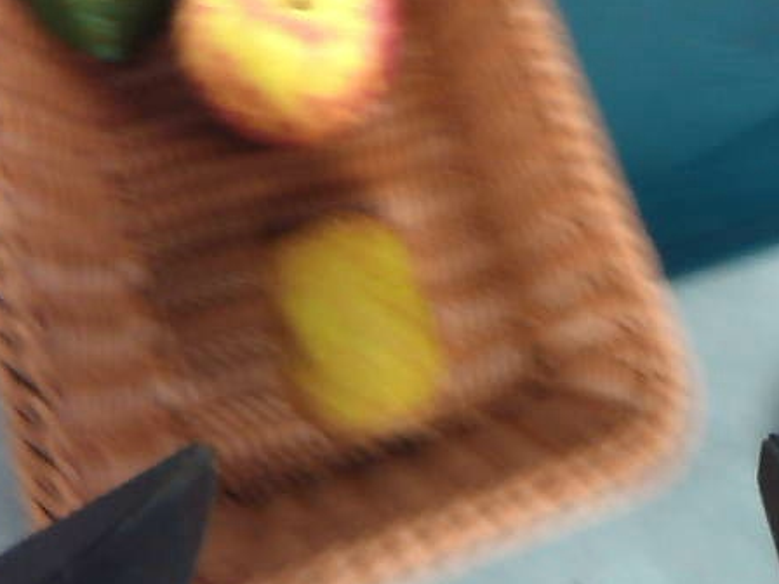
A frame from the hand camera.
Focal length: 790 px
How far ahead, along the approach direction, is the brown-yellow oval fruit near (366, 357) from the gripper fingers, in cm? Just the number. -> 11.4
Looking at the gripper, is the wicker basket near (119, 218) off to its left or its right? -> left
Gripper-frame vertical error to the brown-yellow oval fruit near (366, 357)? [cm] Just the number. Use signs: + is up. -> -3.9
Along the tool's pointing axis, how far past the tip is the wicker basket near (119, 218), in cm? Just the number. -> 16.2
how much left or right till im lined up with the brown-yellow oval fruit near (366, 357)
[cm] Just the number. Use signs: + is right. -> -3.9
